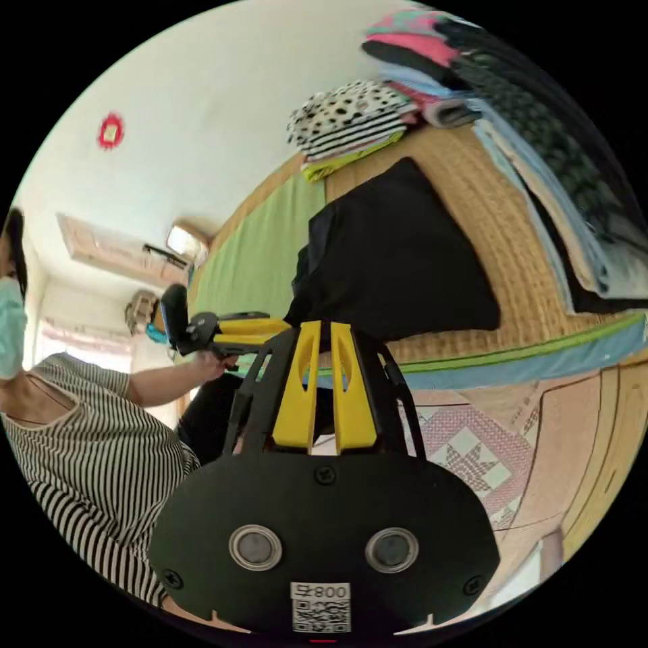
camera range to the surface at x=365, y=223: 29.5 centimetres
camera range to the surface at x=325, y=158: 35.6 centimetres
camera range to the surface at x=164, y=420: 227.2 centimetres
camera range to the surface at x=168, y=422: 231.4 centimetres
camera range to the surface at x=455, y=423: 54.3 centimetres
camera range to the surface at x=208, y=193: 80.6 centimetres
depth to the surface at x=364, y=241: 28.9 centimetres
